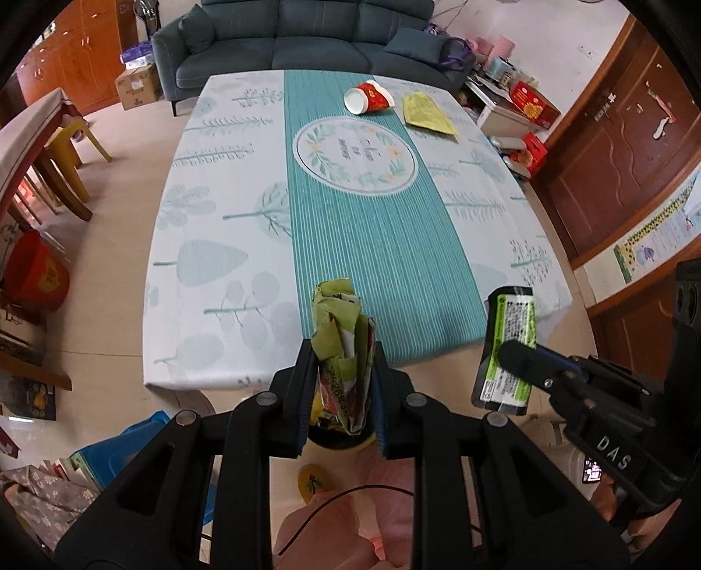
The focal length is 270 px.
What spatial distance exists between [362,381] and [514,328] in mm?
102

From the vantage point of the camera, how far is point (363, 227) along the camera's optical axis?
1.074 ft

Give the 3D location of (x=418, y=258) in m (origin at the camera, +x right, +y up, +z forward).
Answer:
(0.092, 0.020, 0.322)

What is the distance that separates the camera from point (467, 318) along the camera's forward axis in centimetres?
30.0

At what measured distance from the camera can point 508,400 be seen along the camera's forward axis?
12.7 centimetres

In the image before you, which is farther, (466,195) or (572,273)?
(572,273)

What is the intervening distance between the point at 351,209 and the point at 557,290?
0.375 meters

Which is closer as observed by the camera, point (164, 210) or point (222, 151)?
point (164, 210)

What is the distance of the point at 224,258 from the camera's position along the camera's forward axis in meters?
0.277

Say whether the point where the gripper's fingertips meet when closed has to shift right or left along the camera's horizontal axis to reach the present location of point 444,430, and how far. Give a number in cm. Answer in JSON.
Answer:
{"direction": "right", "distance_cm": 2.8}

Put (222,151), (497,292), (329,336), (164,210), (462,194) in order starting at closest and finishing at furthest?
1. (329,336)
2. (497,292)
3. (164,210)
4. (222,151)
5. (462,194)

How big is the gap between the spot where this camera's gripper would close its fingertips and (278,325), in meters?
0.143

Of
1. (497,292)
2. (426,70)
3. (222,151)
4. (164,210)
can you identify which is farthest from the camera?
(426,70)

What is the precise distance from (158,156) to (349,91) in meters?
1.293

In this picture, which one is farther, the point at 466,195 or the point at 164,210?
the point at 466,195

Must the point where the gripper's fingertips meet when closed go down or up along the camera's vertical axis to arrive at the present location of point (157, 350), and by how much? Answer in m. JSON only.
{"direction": "down", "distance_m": 0.041}

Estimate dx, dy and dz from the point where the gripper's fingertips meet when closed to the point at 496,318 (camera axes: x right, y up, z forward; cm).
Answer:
(9.4, 0.8, 1.4)

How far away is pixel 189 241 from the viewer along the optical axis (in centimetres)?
27.6

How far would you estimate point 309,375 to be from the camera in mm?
96

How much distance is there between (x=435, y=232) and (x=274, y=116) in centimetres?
33.6

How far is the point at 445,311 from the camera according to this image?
0.980ft

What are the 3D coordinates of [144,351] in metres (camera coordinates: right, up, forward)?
(-0.205, -0.079, 0.215)

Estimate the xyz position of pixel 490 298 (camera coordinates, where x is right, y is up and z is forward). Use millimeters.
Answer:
(92, -14, 150)

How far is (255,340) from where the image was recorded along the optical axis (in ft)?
0.810

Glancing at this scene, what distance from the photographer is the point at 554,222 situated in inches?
63.02

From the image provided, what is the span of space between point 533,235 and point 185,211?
55.8cm

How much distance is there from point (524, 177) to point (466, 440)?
213.1cm
